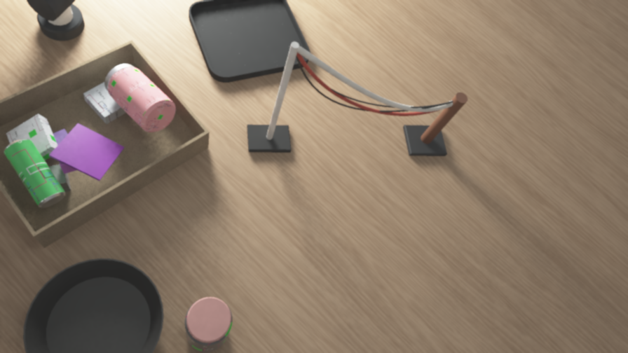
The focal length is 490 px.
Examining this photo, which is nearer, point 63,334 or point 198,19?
point 63,334

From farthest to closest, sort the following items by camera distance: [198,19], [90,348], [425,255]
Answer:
[198,19] → [425,255] → [90,348]

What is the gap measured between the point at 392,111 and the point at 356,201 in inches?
9.04

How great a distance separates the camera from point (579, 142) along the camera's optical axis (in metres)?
1.42

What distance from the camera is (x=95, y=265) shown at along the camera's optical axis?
0.95 meters

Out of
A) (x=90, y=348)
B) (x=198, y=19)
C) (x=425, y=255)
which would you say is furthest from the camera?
(x=198, y=19)

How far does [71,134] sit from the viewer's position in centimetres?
100.9

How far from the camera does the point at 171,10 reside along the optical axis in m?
1.30

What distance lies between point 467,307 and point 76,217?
86.9 centimetres

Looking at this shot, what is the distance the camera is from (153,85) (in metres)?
1.06

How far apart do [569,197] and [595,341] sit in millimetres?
374

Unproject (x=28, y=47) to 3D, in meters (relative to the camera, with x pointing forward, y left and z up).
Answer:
(1.159, 0.680, 0.308)

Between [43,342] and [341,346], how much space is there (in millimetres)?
573

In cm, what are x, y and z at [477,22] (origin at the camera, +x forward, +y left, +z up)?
(154.2, -51.8, 49.0)

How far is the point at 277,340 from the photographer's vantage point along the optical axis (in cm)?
100.0

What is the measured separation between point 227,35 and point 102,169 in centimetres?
51.3

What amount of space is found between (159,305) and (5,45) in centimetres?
73.3

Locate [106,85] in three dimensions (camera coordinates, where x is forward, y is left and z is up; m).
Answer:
(1.069, 0.456, 0.199)

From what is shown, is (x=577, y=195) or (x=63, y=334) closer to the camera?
(x=63, y=334)

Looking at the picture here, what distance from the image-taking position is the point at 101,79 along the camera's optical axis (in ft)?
3.81

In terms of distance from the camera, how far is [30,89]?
1.03 meters

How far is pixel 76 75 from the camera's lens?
3.596 feet
